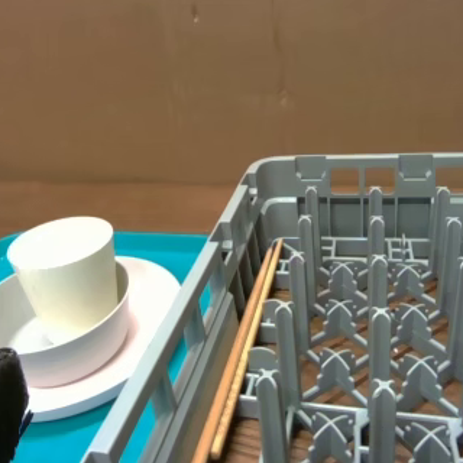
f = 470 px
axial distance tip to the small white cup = 22.2 centimetres
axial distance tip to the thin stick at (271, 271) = 27.9 centimetres
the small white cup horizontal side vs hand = left
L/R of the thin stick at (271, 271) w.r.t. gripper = right
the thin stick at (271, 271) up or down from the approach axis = down
